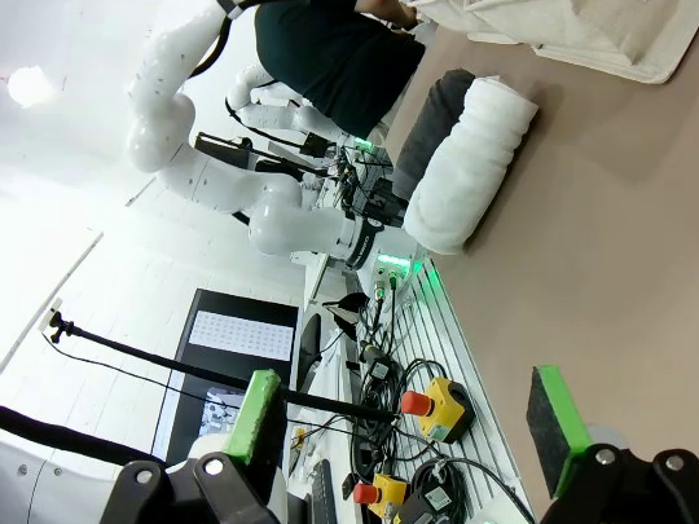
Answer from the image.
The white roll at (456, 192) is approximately 0.083 m in width.
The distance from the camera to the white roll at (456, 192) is 0.519 m.
